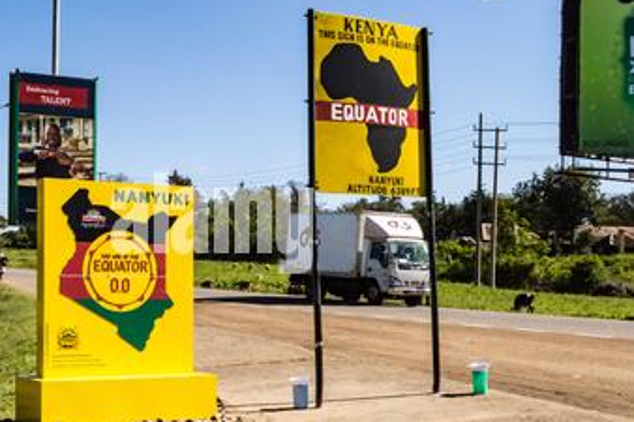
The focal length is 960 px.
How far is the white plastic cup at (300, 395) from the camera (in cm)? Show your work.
Opposite edges: (299, 376), (300, 409)
Real size ≈ 30.5 cm
Apparent size = sqrt((300 - 299)^2 + (409 - 376)^2) = 33 px
Distance from the camera = focal length * real size / apparent size = 960 * 30.5 / 33 = 887.3 cm
